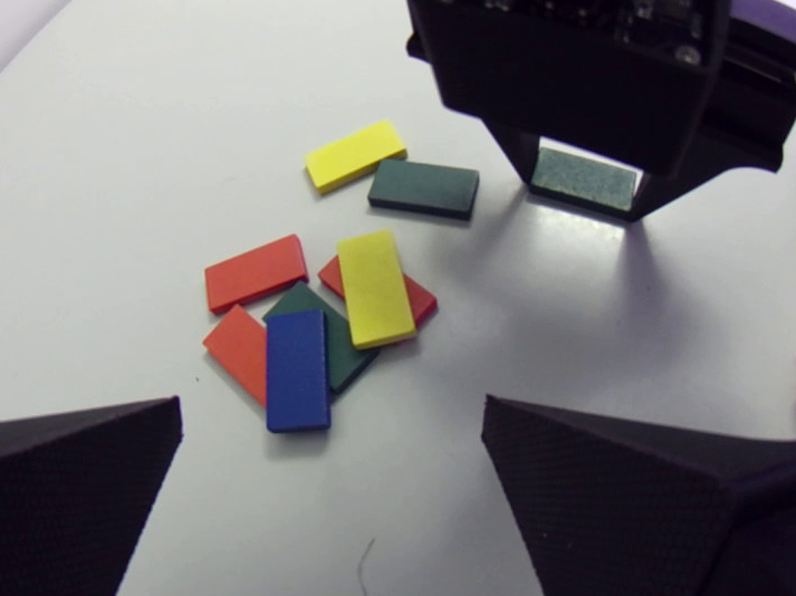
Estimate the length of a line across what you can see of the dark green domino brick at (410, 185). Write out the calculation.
Real size ≈ 4.1 cm
Edge pixels: (374, 180), (474, 196)
Size in pixels = √((474 − 374)² + (196 − 180)²) = 101 px
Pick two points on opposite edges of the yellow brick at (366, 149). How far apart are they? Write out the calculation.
Real size ≈ 4.2 cm
Edge pixels: (310, 176), (398, 135)
Size in pixels = √((398 − 310)² + (176 − 135)²) = 97 px
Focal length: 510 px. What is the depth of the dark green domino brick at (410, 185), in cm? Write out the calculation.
Distance = focal length × real size ÷ size in pixels = 510 × 4.1 ÷ 101 = 20.7 cm
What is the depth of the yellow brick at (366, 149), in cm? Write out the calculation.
Distance = focal length × real size ÷ size in pixels = 510 × 4.2 ÷ 97 = 22.1 cm
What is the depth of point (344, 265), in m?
0.182
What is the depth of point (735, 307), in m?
0.140
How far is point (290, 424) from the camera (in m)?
0.159
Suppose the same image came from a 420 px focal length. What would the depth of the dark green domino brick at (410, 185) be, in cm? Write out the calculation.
Distance = focal length × real size ÷ size in pixels = 420 × 4.1 ÷ 101 = 17.0 cm
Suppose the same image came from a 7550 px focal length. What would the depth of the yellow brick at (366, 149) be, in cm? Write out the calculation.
Distance = focal length × real size ÷ size in pixels = 7550 × 4.2 ÷ 97 = 326.9 cm
